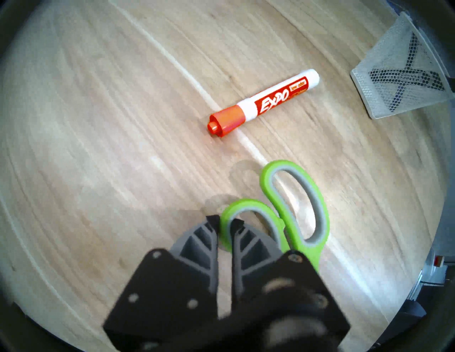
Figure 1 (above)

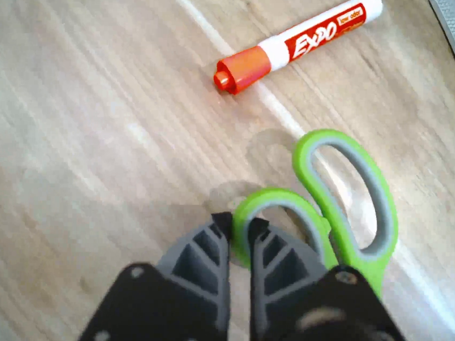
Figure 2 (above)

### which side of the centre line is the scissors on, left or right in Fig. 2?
right

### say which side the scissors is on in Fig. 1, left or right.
right

